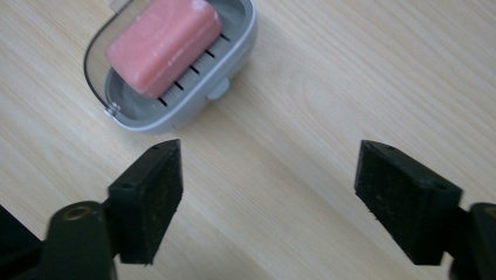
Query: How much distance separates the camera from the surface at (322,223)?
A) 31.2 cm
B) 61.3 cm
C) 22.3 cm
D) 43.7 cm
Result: C) 22.3 cm
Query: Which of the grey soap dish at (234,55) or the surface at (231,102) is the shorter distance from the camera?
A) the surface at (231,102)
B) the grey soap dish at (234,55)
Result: B) the grey soap dish at (234,55)
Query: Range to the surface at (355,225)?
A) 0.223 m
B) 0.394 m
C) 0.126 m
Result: A) 0.223 m
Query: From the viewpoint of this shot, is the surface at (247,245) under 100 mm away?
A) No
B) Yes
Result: A) No
